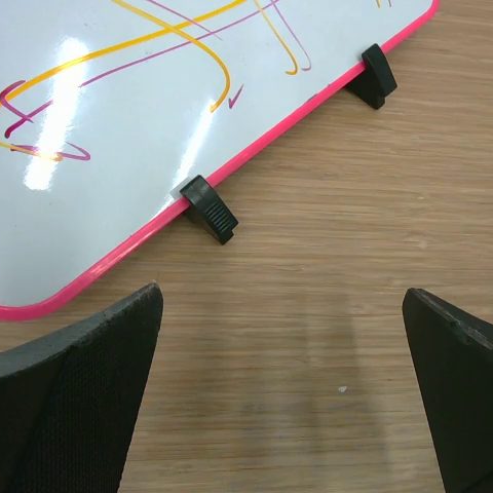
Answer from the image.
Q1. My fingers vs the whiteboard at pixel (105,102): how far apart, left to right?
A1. Best guess: 79 mm to the left.

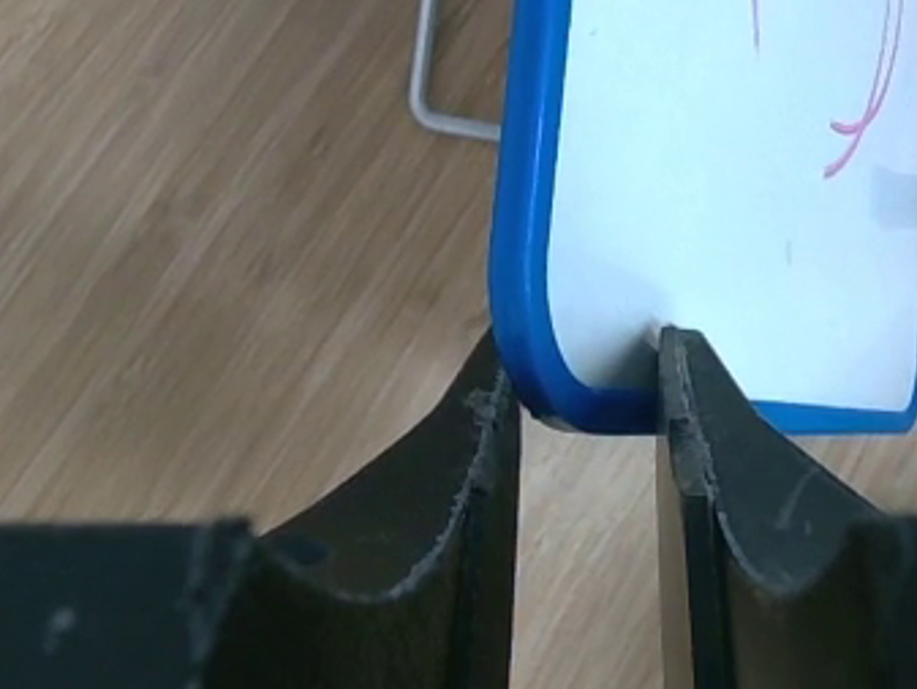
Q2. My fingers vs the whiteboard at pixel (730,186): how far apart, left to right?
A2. Best guess: 22 mm to the right.

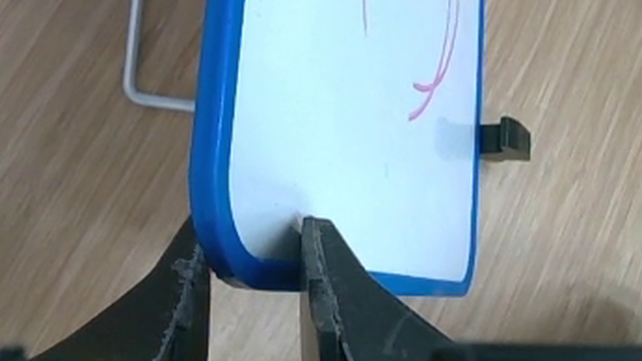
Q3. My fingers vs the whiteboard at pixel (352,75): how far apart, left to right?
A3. Best guess: 22 mm to the right.

